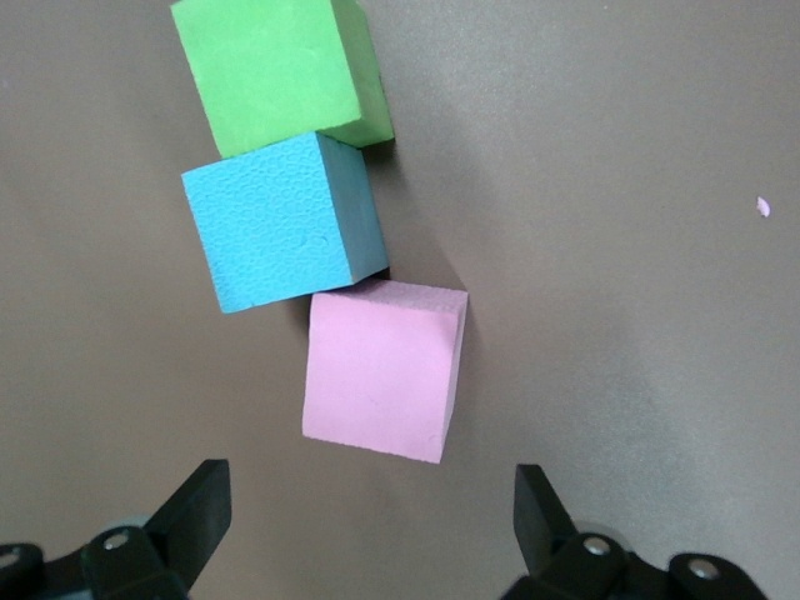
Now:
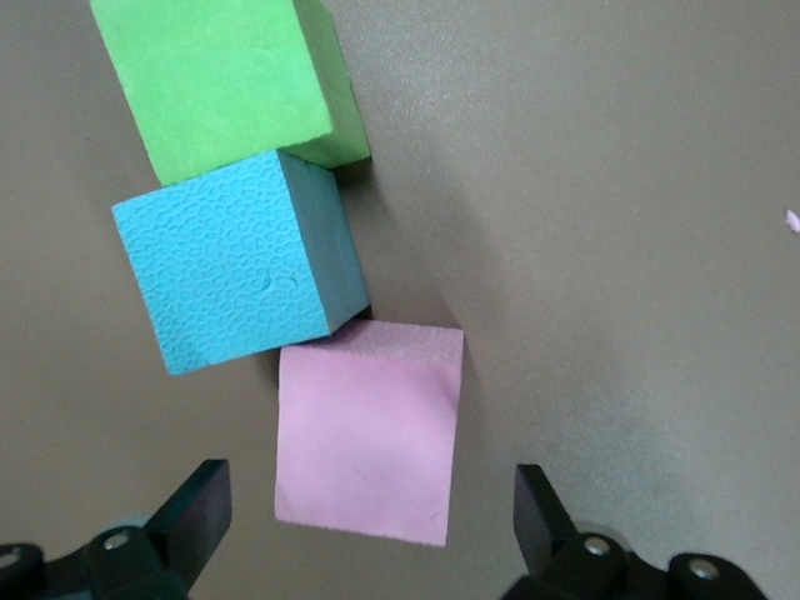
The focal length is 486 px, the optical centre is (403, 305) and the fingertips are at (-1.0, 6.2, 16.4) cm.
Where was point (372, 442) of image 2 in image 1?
[383, 374]
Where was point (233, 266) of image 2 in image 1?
[276, 226]
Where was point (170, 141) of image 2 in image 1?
[230, 122]
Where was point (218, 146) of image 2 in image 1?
[268, 127]
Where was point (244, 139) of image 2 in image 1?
[289, 122]
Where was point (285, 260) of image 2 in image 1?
[319, 222]
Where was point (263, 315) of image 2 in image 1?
[299, 267]
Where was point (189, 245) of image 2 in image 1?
[242, 207]
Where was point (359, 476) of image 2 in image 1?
[372, 402]
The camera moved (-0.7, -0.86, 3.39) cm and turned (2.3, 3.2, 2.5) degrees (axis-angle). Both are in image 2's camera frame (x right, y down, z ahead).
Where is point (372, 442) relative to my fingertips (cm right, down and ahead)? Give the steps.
In image 1: (383, 374)
Lens distortion: small
With the camera's turn undone = (383, 374) rotated by (-2.3, -3.2, -2.5) degrees = (359, 396)
Disparity in y = 396 − 442 = -46 px
Pixels from centre = 396 − 305 = 91 px
Depth = (focal length × move down − pixels from centre × move ahead) ÷ disparity = (486 × (-0.86) − 91 × 3.39) ÷ (-46) = (-417.96 − 308.49) ÷ (-46) = -726.45 ÷ (-46) = 15.8 cm
Right of the camera = (x − centre x) × depth ÷ focal length = (372 − 403) × 15.8 ÷ 486 = -1.0 cm
Down from the camera = (y − centre y) × depth ÷ focal length = (442 − 305) × 15.8 ÷ 486 = 4.5 cm
Offset = (right, down, depth) − fingertips = (-1.0, 4.5, 15.8) − (-1.0, 6.2, 16.4) = (0.0, -1.7, -0.6) cm
Between the fingers? no
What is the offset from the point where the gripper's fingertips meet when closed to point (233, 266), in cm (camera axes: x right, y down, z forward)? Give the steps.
In image 1: (276, 226)
Lens distortion: small
With the camera's turn undone = (276, 226) rotated by (-2.3, -3.2, -2.5) degrees = (244, 251)
Disparity in y = 251 − 266 = -15 px
Pixels from centre = 251 − 305 = -54 px
Depth = (focal length × move down − pixels from centre × move ahead) ÷ disparity = (486 × (-0.86) − (-54) × 3.39) ÷ (-15) = (-417.96 − (-183.06)) ÷ (-15) = -234.9 ÷ (-15) = 15.7 cm
Right of the camera = (x − centre x) × depth ÷ focal length = (233 − 403) × 15.7 ÷ 486 = -5.5 cm
Down from the camera = (y − centre y) × depth ÷ focal length = (266 − 305) × 15.7 ÷ 486 = -1.3 cm
Offset = (right, down, depth) − fingertips = (-5.5, -1.3, 15.7) − (-1.0, 6.2, 16.4) = (-4.5, -7.5, -0.7) cm
Between the fingers? no
